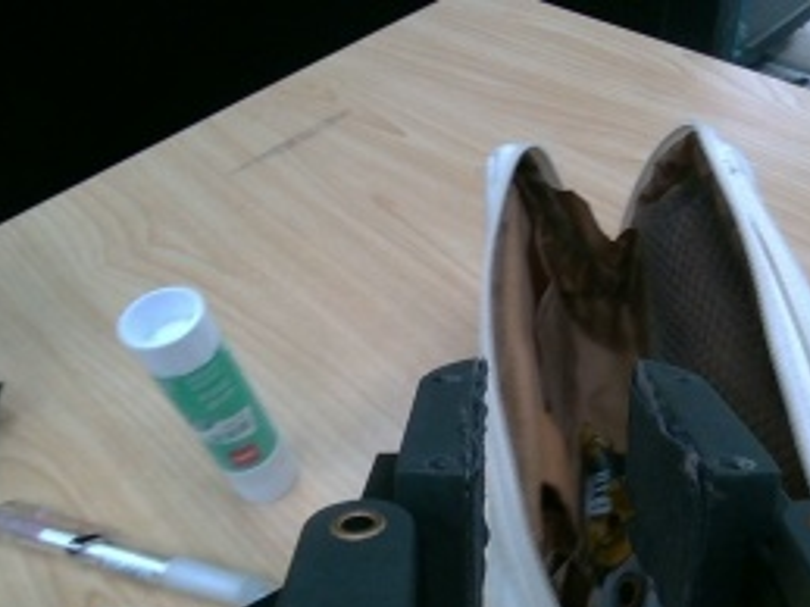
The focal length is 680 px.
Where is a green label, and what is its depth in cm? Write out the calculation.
Pixel: (211, 395)
Endpoints: (195, 430), (252, 396)
Apparent size = sqrt((252 - 195)^2 + (430 - 396)^2) = 66 px
Actual size ≈ 2.1 cm
Distance from the camera = focal length * actual size / apparent size = 680 * 2.1 / 66 = 21.6 cm
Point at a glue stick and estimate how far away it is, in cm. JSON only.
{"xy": [170, 333], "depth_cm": 19.9}
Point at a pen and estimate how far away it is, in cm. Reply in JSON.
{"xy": [26, 524], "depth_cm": 26.2}
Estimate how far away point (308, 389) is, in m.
0.304
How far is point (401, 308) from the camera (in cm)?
33.1
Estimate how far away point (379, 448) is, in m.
0.281
